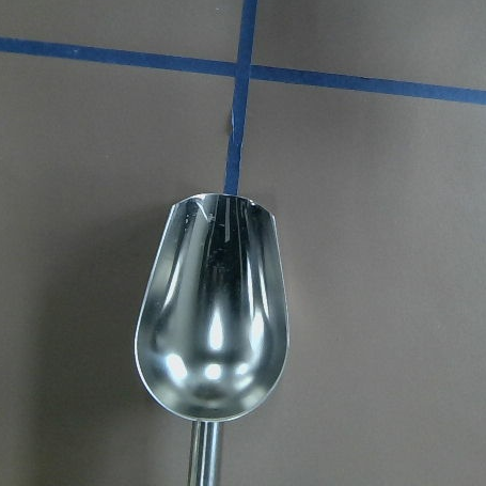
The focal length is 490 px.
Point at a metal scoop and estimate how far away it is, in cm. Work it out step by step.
Location: (210, 347)
Edges: (138, 325), (285, 354)
Size in the image = √((285 − 138)² + (354 − 325)²) = 150 px
Actual size ≈ 9.7 cm
Depth = focal length × actual size ÷ size in the image = 490 × 9.7 ÷ 150 = 31.7 cm
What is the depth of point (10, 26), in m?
0.34
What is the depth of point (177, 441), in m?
0.35
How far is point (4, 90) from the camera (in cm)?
34.5
